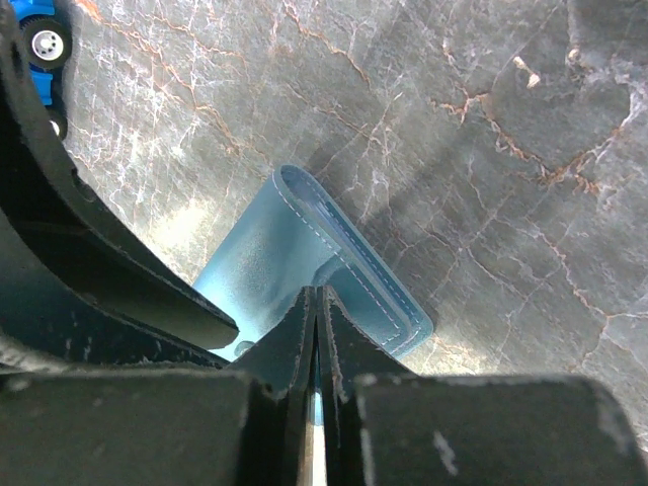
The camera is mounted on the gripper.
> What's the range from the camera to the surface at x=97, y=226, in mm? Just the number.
109
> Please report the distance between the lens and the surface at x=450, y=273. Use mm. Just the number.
139
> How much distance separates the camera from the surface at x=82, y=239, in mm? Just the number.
106
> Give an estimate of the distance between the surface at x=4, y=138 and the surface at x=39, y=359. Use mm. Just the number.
44
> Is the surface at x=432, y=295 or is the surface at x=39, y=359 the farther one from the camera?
surface at x=432, y=295
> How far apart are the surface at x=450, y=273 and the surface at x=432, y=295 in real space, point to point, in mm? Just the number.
10
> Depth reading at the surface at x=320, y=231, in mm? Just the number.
147
